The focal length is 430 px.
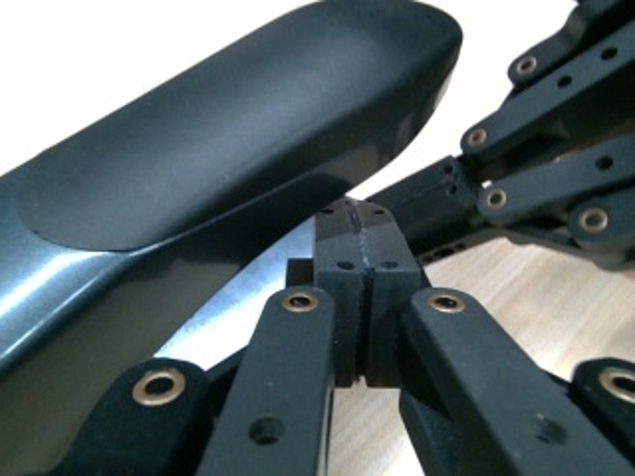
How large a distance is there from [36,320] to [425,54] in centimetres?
7.6

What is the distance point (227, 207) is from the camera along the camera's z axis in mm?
64

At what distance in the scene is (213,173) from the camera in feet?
0.209

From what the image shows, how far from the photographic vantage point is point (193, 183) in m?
0.063

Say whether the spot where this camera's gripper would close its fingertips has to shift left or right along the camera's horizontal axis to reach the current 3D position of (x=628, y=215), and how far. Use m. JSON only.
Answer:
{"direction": "right", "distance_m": 0.053}

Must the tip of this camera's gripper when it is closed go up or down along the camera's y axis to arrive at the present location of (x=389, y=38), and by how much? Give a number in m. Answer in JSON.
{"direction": "up", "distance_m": 0.039}

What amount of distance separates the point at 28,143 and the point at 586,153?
0.216m

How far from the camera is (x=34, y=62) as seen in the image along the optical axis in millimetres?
234

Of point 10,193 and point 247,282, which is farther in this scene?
point 247,282

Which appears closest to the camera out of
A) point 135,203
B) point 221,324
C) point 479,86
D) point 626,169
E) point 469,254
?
point 135,203

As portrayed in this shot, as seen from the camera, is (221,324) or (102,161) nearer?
(102,161)

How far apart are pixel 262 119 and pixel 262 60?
14mm

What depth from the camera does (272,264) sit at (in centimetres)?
15.5

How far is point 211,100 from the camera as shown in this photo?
7.0 cm

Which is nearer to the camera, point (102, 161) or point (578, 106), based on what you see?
point (102, 161)

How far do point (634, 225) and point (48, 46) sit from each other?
290mm

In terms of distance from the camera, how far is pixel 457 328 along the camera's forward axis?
0.064 meters

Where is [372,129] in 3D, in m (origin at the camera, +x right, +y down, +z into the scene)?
(0.010, -0.019, 0.075)

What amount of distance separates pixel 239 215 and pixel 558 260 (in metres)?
0.150

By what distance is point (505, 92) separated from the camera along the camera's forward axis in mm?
244

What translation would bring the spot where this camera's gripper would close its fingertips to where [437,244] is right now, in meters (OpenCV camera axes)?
(0.024, 0.000, 0.011)

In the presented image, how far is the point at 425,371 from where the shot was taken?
68 mm

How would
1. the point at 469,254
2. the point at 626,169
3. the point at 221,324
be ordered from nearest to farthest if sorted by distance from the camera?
the point at 626,169, the point at 221,324, the point at 469,254

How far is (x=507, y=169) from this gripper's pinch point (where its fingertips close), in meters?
0.049

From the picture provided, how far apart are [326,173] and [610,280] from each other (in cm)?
14.7

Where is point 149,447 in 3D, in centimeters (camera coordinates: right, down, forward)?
(-1.8, 2.2, 4.6)

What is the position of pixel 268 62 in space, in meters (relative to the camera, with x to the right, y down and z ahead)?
(-0.009, -0.031, 0.075)
